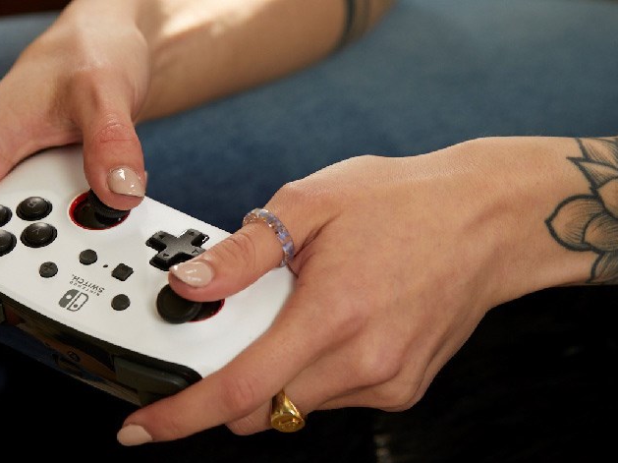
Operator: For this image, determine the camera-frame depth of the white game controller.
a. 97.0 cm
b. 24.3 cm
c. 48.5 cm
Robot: c
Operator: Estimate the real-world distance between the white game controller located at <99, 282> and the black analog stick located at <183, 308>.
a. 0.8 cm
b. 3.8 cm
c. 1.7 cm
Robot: b
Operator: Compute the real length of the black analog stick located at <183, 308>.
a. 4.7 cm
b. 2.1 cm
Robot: b
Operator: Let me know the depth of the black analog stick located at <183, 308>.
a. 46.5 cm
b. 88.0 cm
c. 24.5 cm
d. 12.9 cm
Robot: a
